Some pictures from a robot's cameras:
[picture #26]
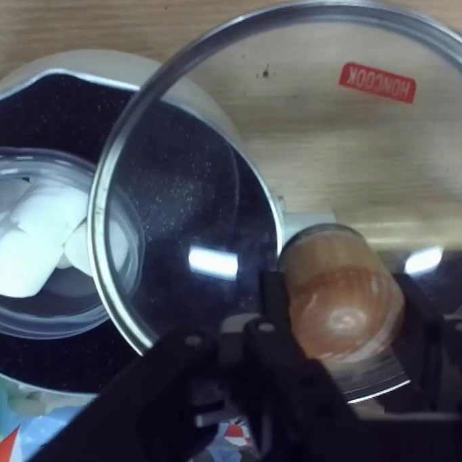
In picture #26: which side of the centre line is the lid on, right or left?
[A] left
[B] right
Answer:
B
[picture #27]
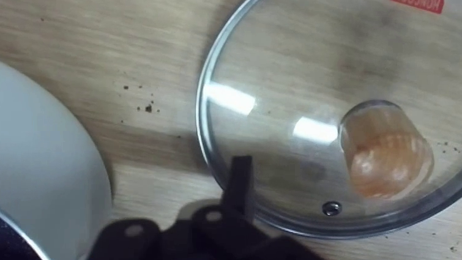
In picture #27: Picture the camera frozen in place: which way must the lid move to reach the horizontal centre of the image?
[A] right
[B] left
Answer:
B
